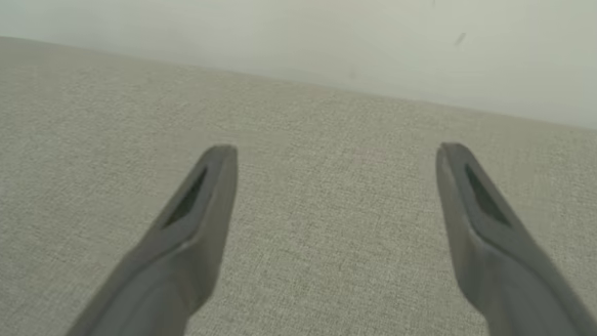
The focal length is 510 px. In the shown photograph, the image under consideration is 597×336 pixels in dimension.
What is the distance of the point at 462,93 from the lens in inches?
20.85

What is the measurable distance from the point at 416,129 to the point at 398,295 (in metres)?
0.151

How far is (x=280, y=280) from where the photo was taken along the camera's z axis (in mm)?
263

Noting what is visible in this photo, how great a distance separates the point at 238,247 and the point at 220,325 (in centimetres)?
4.5

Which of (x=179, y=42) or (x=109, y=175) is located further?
(x=179, y=42)

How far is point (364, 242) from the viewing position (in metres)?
0.279

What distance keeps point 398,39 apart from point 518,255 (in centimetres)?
47.2

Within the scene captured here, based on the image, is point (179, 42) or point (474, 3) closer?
point (474, 3)

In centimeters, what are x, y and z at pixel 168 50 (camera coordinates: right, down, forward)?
(-16.7, -15.2, 65.3)

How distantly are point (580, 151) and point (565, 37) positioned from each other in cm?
16.9

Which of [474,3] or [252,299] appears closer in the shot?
[252,299]

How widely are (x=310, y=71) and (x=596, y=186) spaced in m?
0.357

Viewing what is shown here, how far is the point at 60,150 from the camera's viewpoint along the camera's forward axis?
1.172ft

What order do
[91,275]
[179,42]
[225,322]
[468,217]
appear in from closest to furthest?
[468,217] → [225,322] → [91,275] → [179,42]

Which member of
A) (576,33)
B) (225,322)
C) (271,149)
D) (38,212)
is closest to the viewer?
(225,322)

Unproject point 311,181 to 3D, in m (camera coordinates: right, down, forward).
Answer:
(0.008, 0.008, 0.319)

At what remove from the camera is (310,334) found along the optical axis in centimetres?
24.0

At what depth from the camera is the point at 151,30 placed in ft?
2.110

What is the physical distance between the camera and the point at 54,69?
47.0cm

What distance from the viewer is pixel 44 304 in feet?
0.868

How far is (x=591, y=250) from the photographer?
26.4 cm

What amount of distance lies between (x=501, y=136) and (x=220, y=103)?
0.709 ft

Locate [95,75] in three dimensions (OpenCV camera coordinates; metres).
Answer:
(-0.178, -0.083, 0.456)
